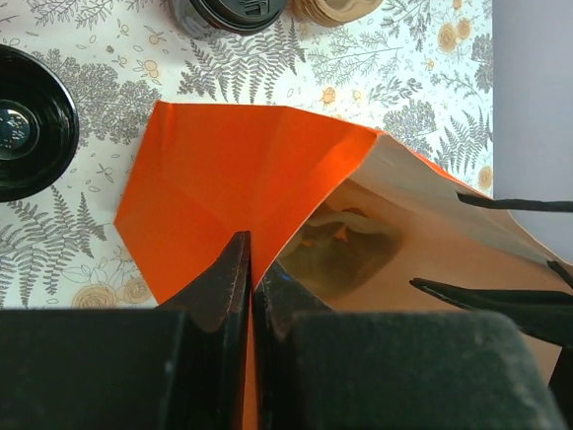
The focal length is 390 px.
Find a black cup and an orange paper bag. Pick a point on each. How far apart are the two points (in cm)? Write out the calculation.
Black cup: at (11, 111), depth ~ 29.3 cm
Orange paper bag: at (267, 179), depth ~ 15.0 cm
Gap in the image plane ~ 20.0 cm
Depth gap = 29.3 - 15.0 = 14.3 cm
Distance = sqrt(gap in the image plane**2 + depth gap**2) = sqrt(20.0**2 + 14.3**2) = 24.6 cm
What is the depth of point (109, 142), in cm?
34.9
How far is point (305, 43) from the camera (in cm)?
43.7
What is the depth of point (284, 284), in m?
0.094
